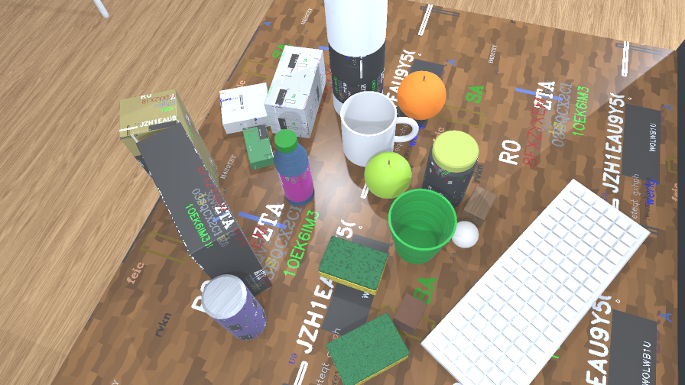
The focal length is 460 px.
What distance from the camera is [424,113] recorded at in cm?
76.3

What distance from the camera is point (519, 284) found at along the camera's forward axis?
2.122ft

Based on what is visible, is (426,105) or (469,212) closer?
(469,212)

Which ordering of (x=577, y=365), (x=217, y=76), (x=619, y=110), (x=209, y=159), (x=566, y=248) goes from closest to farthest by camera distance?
(x=577, y=365) < (x=566, y=248) < (x=209, y=159) < (x=619, y=110) < (x=217, y=76)

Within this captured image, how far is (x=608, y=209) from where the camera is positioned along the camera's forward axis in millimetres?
695

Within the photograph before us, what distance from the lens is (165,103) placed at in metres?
0.595

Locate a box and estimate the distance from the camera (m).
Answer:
(258,147), 0.770 m

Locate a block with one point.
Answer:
[409,314]

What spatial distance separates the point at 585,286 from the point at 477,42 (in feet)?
1.622

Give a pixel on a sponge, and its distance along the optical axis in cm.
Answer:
(353, 265), 65.6 cm

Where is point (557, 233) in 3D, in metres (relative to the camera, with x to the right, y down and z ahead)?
(0.316, 0.060, 0.680)

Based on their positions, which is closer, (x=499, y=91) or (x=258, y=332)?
(x=258, y=332)

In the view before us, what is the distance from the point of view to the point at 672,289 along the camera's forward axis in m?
0.651

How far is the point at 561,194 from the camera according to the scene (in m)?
0.714

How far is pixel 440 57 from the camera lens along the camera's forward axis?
2.874 feet

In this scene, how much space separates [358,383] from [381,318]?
0.087 metres

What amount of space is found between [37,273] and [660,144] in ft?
6.087

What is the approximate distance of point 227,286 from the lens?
54.1 centimetres

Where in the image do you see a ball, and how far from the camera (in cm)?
[465, 234], 66.3 cm

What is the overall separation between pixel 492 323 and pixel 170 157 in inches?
18.30

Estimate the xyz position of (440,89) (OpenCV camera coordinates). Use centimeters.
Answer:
(16.0, -16.8, 75.6)
